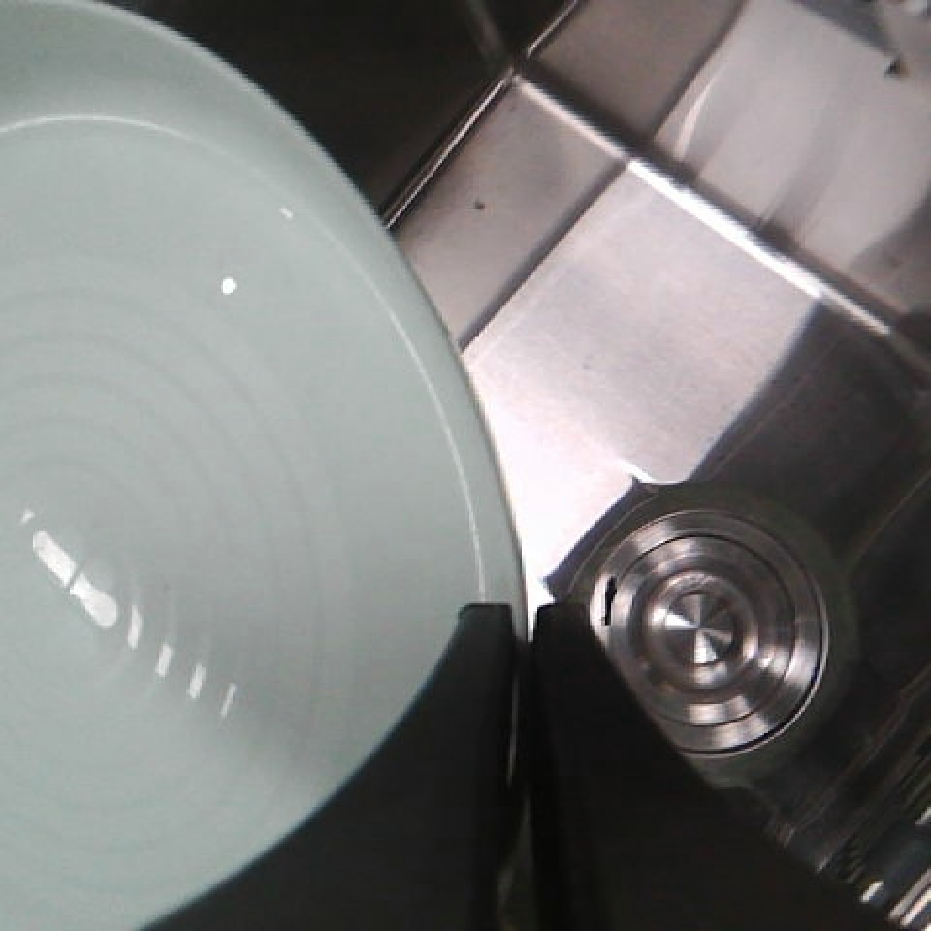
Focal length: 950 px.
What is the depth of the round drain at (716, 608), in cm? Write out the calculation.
Physical size ≈ 12.1 cm
Opposite edges: (632, 512), (812, 718)
Size in the image = √((812 - 632)² + (718 - 512)²) = 274 px
Distance = focal length · physical size / size in the image = 950 · 12.1 / 274 = 42.0 cm
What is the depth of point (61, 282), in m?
0.153
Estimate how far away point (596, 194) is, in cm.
50.1
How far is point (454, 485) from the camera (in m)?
0.131
